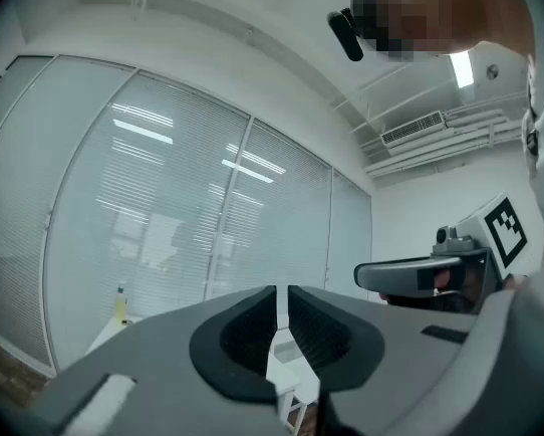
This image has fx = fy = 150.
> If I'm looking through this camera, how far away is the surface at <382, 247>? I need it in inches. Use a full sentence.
The depth of the surface at <382, 247> is 77.6 in.
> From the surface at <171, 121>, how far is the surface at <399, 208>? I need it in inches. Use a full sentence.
The 3D distance between the surface at <171, 121> and the surface at <399, 208> comes to 117.6 in.
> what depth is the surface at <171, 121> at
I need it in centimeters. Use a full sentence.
In camera coordinates, the surface at <171, 121> has a depth of 85.2 cm.
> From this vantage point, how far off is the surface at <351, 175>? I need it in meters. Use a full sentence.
The depth of the surface at <351, 175> is 1.969 m.
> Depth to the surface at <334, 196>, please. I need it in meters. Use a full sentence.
Along the camera's viewing axis, the surface at <334, 196> is 1.668 m out.
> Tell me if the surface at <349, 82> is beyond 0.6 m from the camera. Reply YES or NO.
YES
